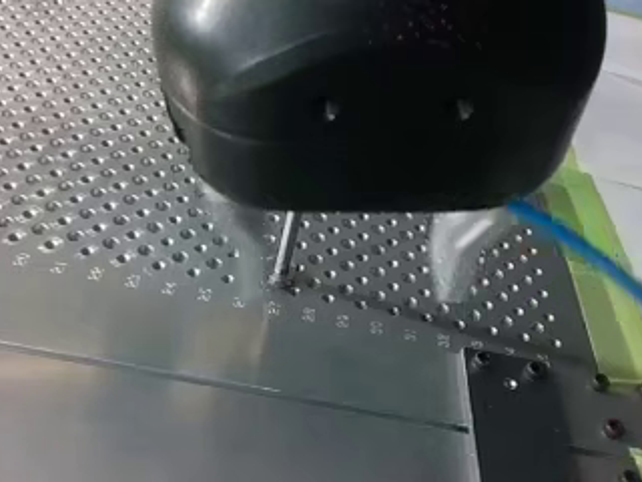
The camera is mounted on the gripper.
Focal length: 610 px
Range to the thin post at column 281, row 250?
That's 34.4 centimetres.
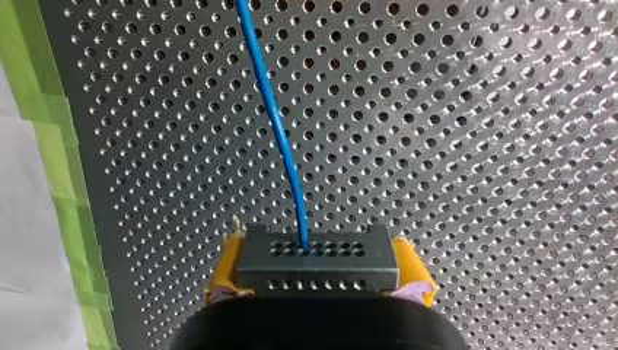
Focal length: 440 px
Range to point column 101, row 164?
That's 41.3 centimetres.
